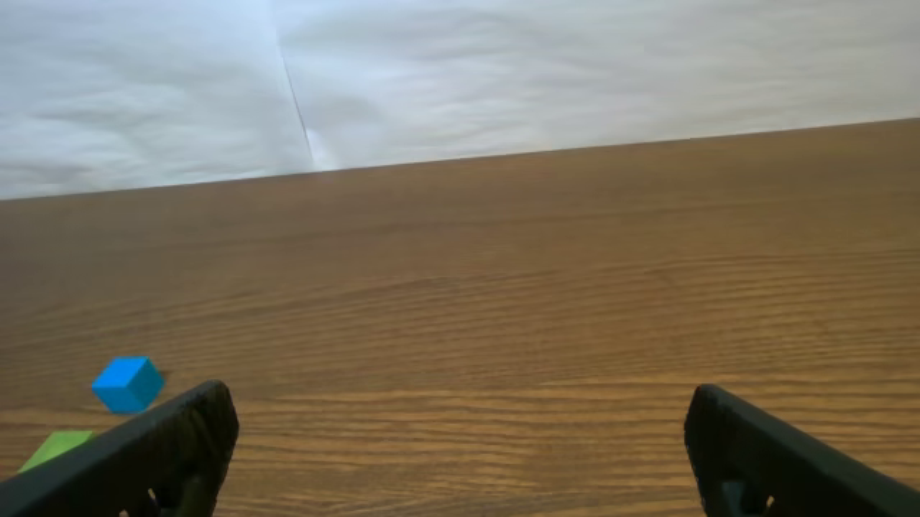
| the blue cube at x=130, y=381 forward offset from the fingertips along the gripper's pointing direction | 16.1cm |
| the blue cube at x=130, y=381 lateral offset relative to the gripper | 22.3cm to the left |
| the green cube at x=65, y=437 position wrt fingertips | 23.5cm to the left, then 14.8cm down, then 11.7cm forward |
